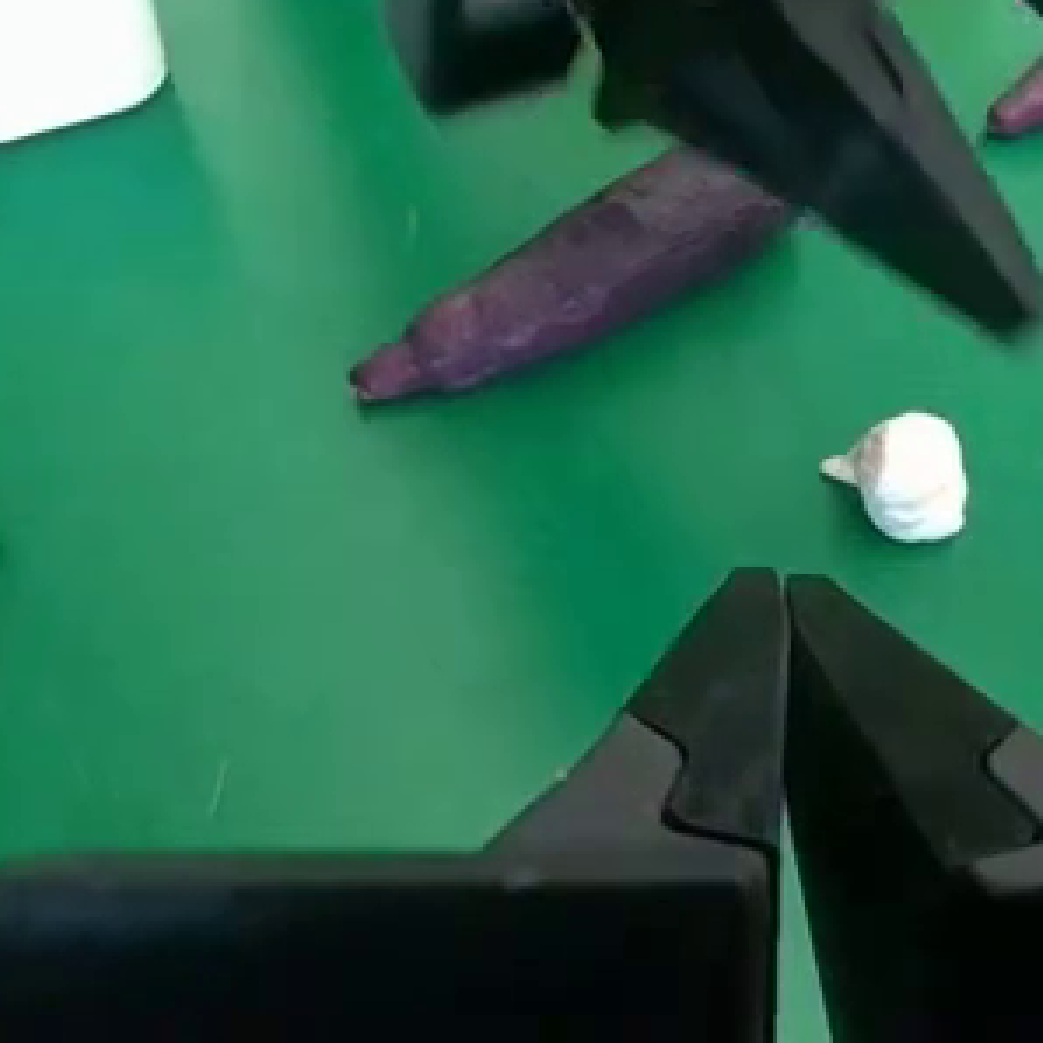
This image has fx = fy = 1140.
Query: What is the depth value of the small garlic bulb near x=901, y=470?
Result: That's 304 millimetres.
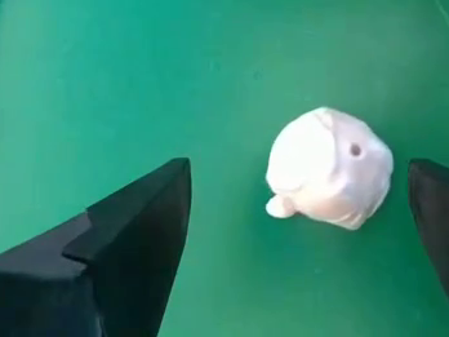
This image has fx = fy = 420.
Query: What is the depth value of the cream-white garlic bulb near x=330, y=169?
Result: That's 111 millimetres.
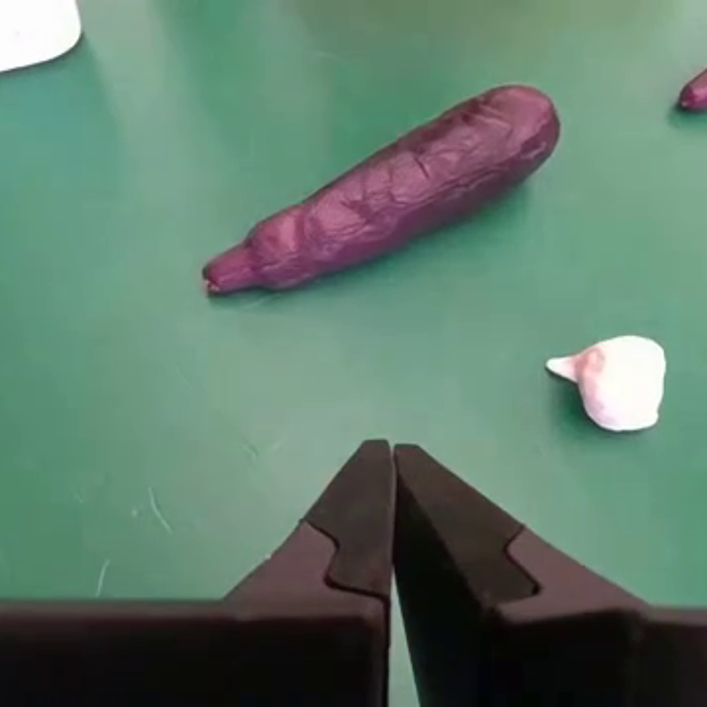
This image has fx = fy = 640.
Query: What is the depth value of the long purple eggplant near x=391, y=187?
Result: That's 244 millimetres.
